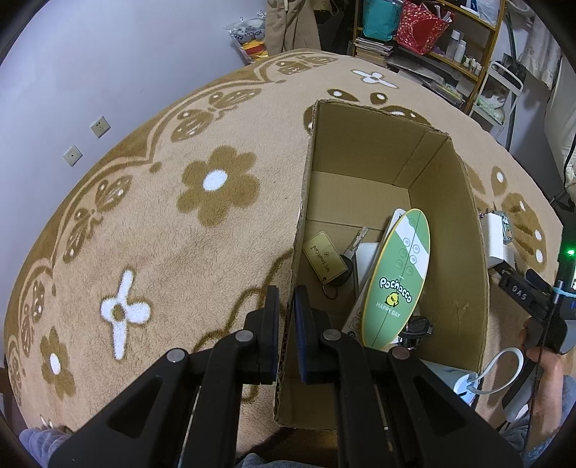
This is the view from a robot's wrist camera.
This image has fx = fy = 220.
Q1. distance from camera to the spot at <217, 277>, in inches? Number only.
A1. 8.8

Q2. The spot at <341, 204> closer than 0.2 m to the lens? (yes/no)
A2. No.

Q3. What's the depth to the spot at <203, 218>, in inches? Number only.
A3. 10.0

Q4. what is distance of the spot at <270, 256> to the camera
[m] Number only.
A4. 0.230

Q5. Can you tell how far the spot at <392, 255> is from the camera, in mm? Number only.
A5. 181

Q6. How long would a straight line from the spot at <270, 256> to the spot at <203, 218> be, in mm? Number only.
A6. 95

